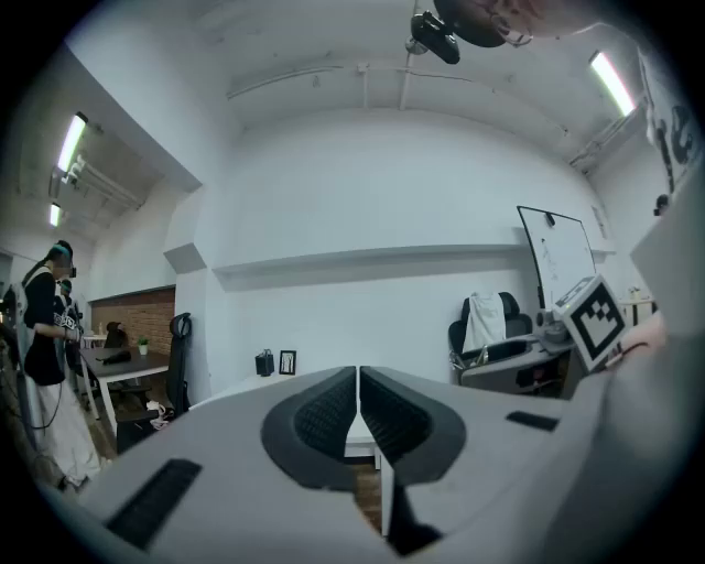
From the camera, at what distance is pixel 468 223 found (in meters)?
0.936

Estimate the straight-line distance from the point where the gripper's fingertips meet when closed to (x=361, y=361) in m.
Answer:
0.991

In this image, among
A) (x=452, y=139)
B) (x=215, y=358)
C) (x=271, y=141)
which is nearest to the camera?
(x=215, y=358)

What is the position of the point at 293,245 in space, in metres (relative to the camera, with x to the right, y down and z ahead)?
(-0.369, -0.223, 0.969)

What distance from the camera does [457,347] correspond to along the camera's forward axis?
2.986 ft

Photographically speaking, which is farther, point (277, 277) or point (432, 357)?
point (277, 277)

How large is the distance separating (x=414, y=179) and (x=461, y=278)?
0.761 m

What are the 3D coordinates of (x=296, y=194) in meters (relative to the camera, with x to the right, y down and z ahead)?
(-0.392, -0.599, 1.032)

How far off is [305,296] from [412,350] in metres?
0.780

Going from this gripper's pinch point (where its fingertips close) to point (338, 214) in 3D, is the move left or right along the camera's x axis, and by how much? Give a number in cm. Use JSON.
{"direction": "left", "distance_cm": 10.3}

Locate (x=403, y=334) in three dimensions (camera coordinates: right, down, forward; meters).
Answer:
(0.316, 0.337, 1.008)

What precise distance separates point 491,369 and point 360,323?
92.5 centimetres

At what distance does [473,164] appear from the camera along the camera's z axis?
1.008 metres

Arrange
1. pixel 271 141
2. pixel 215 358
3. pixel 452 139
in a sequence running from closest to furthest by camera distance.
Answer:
pixel 215 358 < pixel 452 139 < pixel 271 141

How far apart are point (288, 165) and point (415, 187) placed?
0.972 meters

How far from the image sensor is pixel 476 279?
3.410 ft

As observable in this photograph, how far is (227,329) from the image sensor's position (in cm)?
105.2

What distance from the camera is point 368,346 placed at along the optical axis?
100.4 cm

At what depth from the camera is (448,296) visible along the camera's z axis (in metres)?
1.032

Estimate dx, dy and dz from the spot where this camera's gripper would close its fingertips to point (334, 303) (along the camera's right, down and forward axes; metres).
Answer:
(-0.135, 0.089, 0.949)

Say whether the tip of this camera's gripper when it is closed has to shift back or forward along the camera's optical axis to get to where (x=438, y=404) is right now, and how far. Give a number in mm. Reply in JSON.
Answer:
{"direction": "back", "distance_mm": 56}

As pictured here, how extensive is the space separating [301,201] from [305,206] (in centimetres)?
6.1

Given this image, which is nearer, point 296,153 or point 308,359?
point 308,359

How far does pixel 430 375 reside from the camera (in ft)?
3.122

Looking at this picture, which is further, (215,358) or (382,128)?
(382,128)

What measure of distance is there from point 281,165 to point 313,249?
81.3 cm

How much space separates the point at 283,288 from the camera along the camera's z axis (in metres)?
1.092
